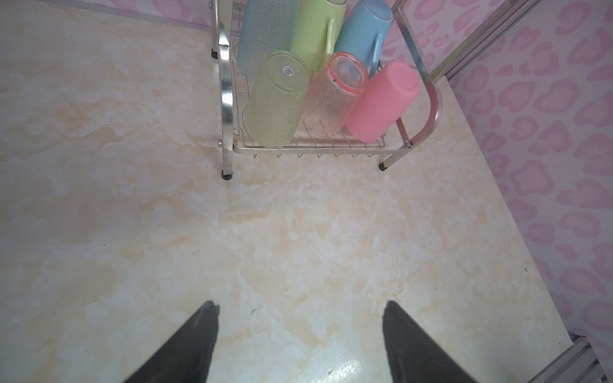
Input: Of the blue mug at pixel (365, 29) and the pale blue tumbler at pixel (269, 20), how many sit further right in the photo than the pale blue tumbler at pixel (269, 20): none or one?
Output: one
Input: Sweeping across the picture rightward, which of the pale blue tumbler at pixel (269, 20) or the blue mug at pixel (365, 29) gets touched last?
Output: the blue mug
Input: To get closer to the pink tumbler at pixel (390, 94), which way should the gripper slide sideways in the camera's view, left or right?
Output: right
